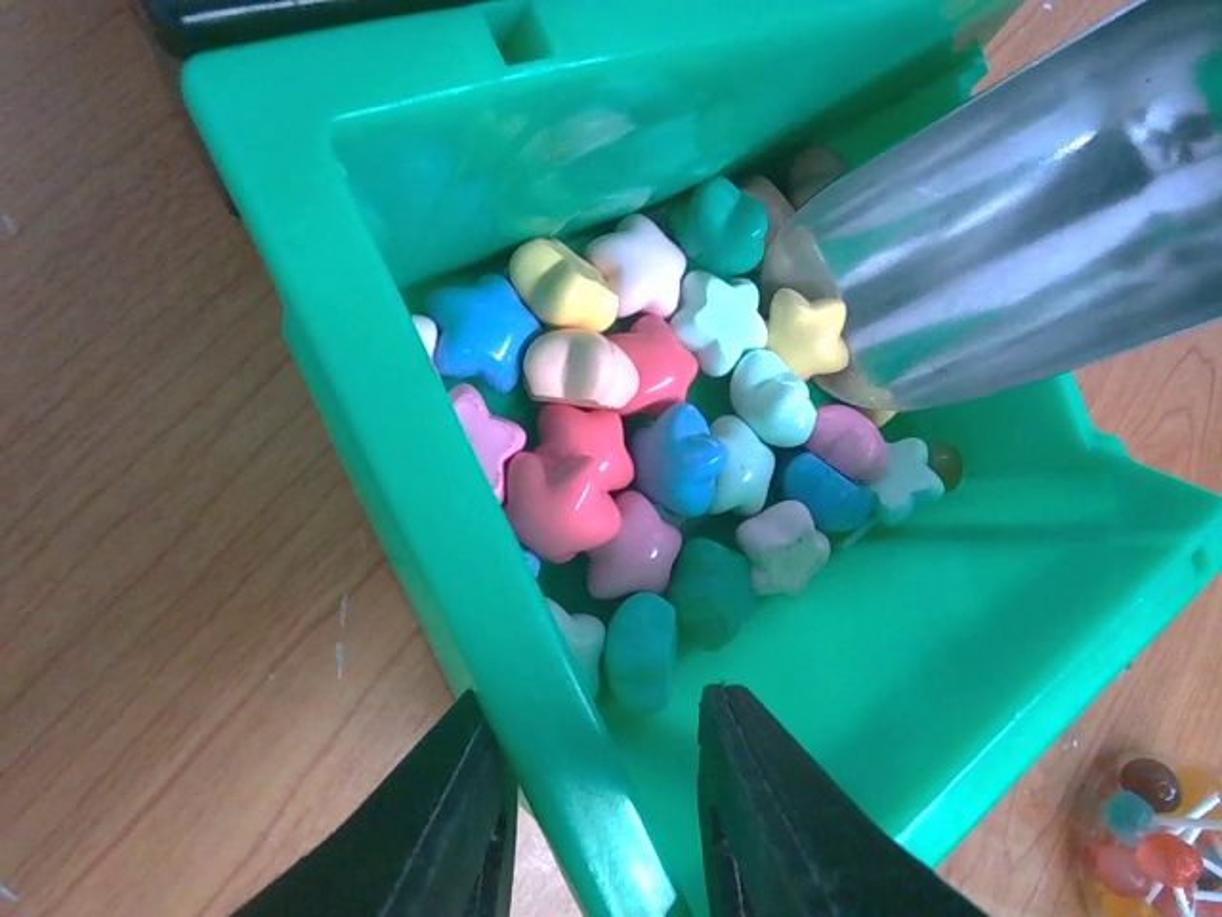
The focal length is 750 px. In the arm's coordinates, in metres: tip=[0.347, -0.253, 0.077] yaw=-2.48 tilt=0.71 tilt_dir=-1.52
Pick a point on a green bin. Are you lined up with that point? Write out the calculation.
Green bin: pixel (392, 151)
Going straight down, the gripper lands at: (609, 731)
Gap right in the picture ≈ -0.031 m
Gap up in the picture ≈ 0.069 m
Picture right, in the arm's axes = (cos(yaw), sin(yaw)) = (cos(-2.48), sin(-2.48)) = (-0.789, -0.614)
Picture up, in the arm's axes = (-sin(yaw), cos(yaw)) = (0.614, -0.789)
Move = gap right · picture right + gap up · picture up = -0.031 · (-0.789, -0.614) + 0.069 · (0.614, -0.789) = (0.067, -0.035) m
Goal = tip + move = (0.347, -0.253) + (0.067, -0.035) = (0.414, -0.288) m
Distance to move = √(0.067² + (-0.035)²) = 0.076 m
Lined up (within 0.02 m)? 0.076 ≥ 0.02, so no
